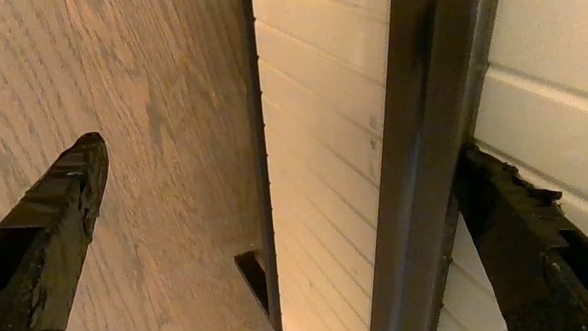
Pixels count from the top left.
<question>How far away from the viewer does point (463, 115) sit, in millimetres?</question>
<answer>122</answer>
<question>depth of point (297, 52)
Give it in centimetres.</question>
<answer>20.9</answer>
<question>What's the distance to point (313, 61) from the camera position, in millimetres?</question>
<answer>197</answer>
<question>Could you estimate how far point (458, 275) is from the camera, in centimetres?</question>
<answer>14.8</answer>
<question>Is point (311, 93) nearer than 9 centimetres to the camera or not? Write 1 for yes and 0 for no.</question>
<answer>0</answer>
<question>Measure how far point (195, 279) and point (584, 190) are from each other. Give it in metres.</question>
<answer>0.410</answer>
